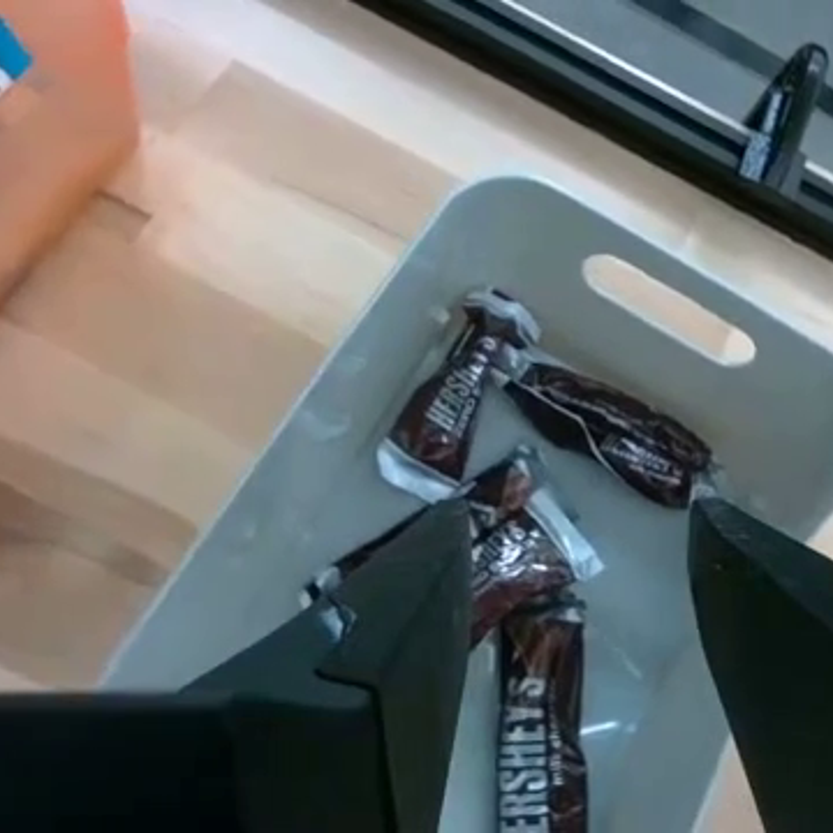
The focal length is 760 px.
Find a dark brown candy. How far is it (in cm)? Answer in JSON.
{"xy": [540, 753], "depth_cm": 22.2}
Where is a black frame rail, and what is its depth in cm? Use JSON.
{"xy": [741, 160], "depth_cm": 29.8}
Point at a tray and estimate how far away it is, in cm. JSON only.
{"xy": [787, 415], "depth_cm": 22.7}
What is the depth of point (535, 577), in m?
0.234
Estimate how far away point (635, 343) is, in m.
0.241
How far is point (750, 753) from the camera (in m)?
0.088
